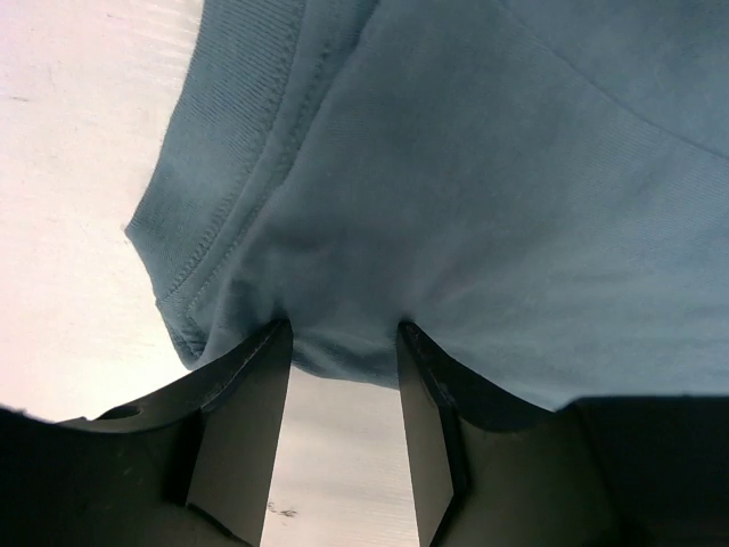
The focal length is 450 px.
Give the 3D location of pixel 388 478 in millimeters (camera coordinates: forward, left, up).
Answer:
(203, -13, -90)

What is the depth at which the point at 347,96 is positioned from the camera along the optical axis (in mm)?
109

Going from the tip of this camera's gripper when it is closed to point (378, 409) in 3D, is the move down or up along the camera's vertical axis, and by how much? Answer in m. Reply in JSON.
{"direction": "down", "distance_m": 0.034}

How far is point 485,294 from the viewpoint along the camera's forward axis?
14.1cm

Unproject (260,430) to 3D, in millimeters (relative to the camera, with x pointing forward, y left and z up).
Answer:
(111, 25, -37)

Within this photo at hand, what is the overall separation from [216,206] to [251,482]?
0.074 m

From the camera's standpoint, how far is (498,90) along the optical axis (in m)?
0.109

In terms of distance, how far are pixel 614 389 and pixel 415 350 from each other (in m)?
0.100

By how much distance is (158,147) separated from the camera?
118mm

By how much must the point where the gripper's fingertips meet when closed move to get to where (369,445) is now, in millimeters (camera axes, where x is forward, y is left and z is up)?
(39, -10, -53)

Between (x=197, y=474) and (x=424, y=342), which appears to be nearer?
(x=197, y=474)

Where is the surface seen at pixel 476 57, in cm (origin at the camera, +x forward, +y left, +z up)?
(10.4, -2.8, 5.3)

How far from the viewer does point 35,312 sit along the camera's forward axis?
151 millimetres

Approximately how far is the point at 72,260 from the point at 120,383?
56 millimetres

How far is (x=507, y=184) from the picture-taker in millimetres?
123

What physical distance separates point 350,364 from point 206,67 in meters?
0.103

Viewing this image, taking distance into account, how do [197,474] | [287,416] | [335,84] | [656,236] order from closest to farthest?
[197,474] → [335,84] → [656,236] → [287,416]

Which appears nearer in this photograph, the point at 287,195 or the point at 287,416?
the point at 287,195

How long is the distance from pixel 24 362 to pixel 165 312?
68 mm

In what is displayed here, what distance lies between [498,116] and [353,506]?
0.189 meters

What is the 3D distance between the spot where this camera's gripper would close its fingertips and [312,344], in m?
0.013

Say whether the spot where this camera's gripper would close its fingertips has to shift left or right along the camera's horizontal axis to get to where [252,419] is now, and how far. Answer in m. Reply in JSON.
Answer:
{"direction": "left", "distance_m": 0.019}

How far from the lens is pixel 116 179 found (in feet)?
0.404

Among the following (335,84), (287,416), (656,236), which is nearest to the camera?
(335,84)

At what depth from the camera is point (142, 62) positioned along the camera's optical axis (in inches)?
4.16

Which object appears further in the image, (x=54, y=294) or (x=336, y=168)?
(x=54, y=294)

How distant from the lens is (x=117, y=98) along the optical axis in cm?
11.1
